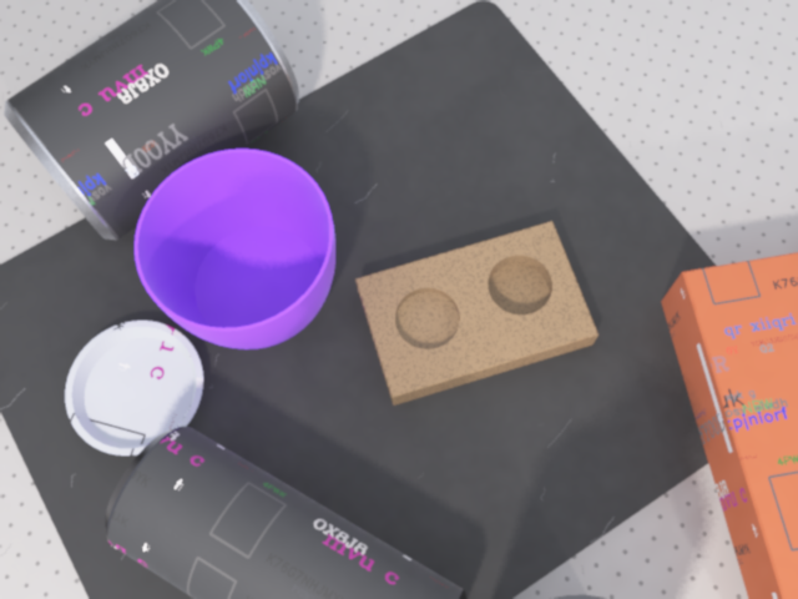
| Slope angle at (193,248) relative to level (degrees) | 71 degrees |
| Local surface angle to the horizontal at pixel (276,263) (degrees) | 0 degrees |
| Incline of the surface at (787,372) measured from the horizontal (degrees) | 0 degrees |
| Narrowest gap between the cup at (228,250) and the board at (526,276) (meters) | 0.01 metres |
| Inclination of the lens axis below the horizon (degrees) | 69 degrees |
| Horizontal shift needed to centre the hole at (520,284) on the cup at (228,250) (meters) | 0.12 metres |
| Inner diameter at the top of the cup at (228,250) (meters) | 0.08 metres |
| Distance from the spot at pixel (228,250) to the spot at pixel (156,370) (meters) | 0.06 metres |
